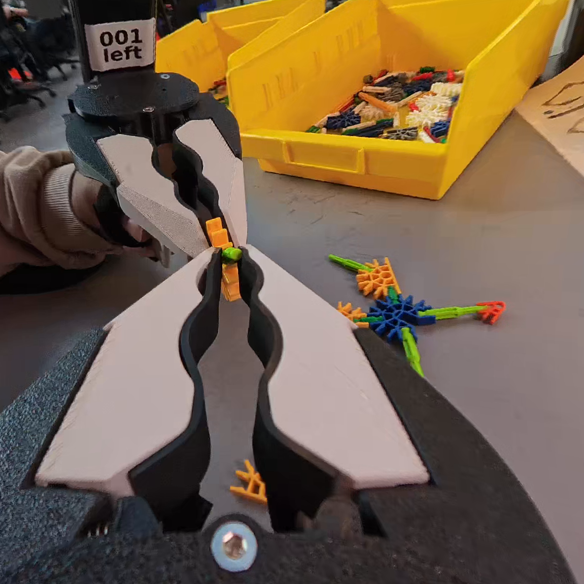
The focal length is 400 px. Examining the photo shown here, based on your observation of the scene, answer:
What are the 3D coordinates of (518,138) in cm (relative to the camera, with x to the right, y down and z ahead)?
(19.4, -13.6, 39.0)

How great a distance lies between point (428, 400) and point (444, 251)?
23.2 centimetres

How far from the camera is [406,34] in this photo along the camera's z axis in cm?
52.2

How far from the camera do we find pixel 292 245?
0.327 meters

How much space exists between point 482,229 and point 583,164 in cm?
10.7

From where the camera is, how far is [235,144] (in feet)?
0.674

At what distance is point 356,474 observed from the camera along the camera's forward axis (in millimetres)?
67

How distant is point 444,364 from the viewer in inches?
9.07

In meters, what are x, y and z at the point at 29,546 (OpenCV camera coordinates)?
(-0.037, 0.035, 0.050)

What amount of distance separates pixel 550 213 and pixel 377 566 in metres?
0.318

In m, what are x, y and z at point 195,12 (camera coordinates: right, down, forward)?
(-0.605, -1.674, 2.323)

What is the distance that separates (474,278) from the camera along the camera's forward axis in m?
0.274

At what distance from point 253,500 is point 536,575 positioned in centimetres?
15.1

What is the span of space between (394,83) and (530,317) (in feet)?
1.252

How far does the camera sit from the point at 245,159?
0.460 m

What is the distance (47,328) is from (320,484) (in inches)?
12.12

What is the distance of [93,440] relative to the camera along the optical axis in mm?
65

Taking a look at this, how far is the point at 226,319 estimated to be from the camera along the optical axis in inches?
10.93
